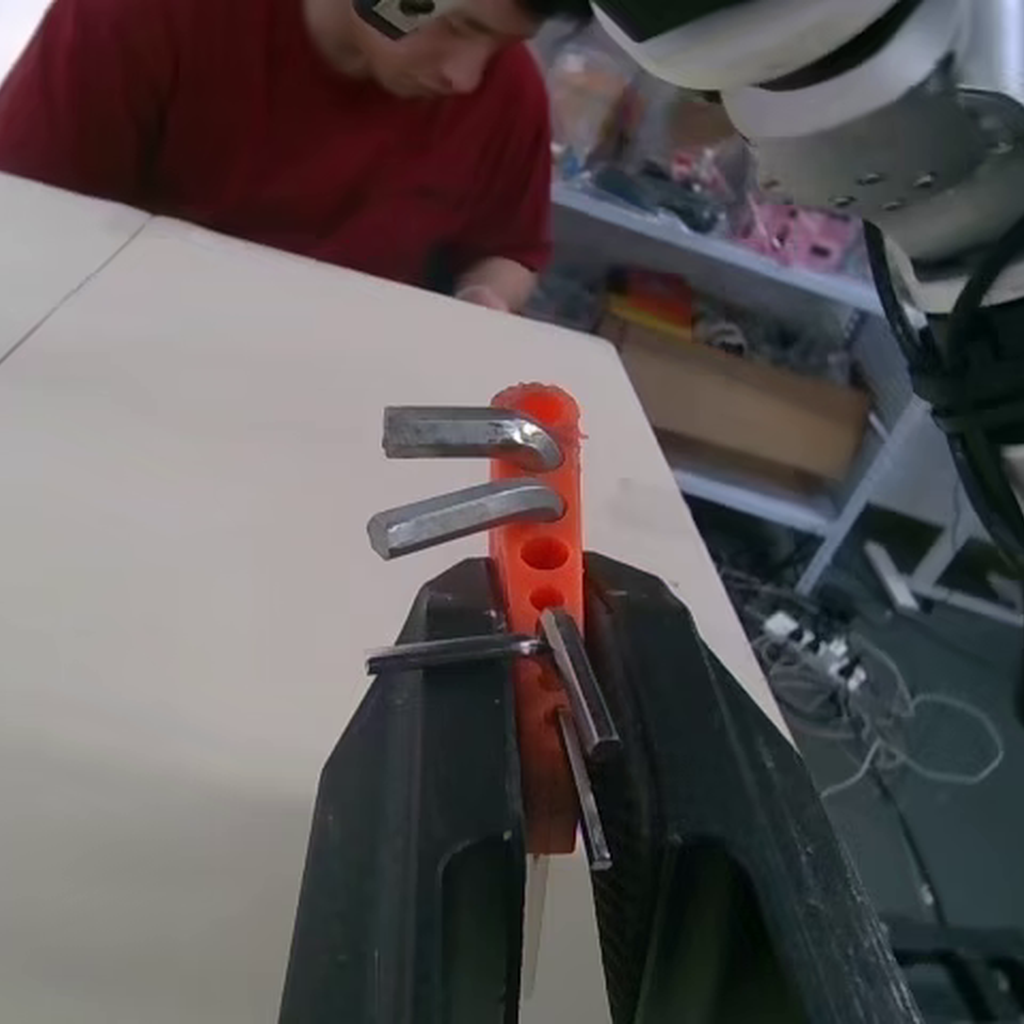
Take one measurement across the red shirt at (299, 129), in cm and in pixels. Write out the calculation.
Actual size ≈ 52.1 cm
Edges: (13, 72), (548, 180)
Apparent size = √((548 − 13)² + (180 − 72)²) = 546 px
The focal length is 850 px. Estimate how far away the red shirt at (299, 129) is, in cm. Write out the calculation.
Distance = focal length × actual size / apparent size = 850 × 52.1 / 546 = 81.1 cm
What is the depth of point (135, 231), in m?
0.685
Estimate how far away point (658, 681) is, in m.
0.069
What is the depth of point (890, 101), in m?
0.177
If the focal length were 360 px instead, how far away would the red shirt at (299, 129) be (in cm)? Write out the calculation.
Distance = focal length × actual size / apparent size = 360 × 52.1 / 546 = 34.4 cm
